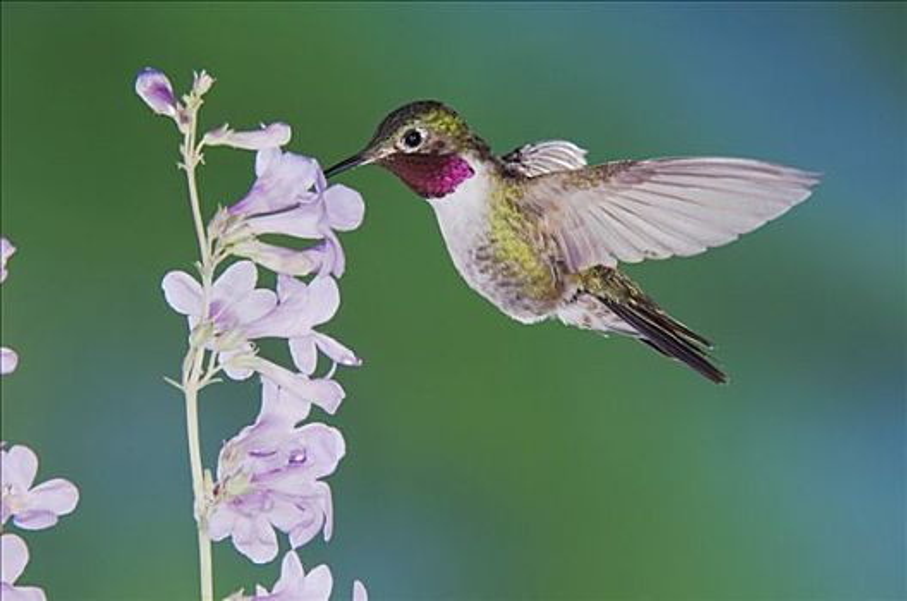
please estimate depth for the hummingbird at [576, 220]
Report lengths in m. 0.477 m
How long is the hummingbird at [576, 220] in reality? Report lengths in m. 0.092 m
